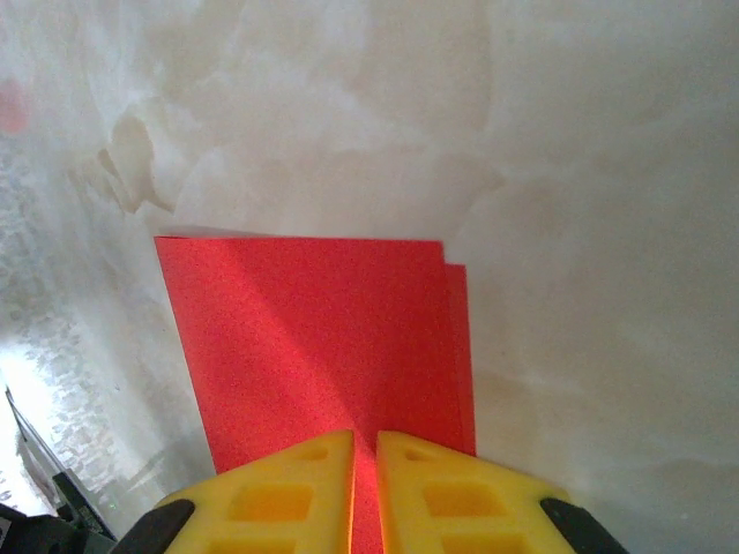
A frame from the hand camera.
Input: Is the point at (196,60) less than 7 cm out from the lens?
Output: No.
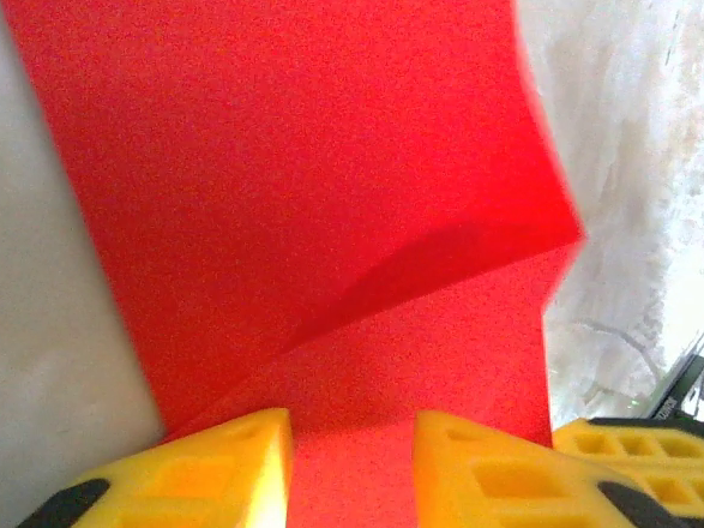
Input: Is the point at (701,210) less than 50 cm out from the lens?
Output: Yes.
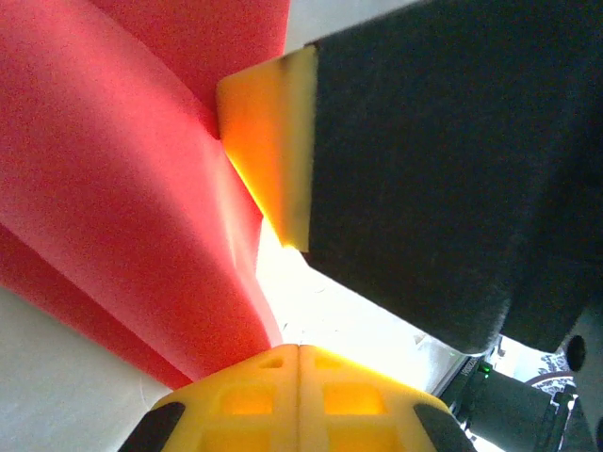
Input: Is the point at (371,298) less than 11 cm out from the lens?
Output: Yes.
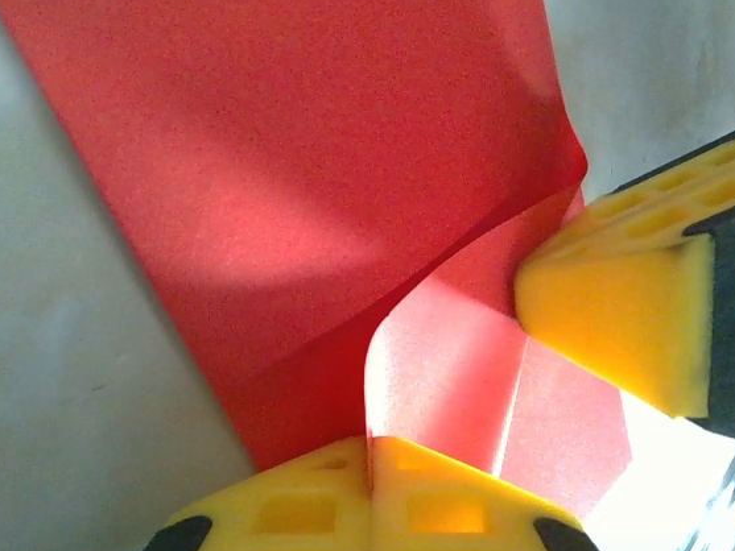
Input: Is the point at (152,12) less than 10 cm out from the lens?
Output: Yes.
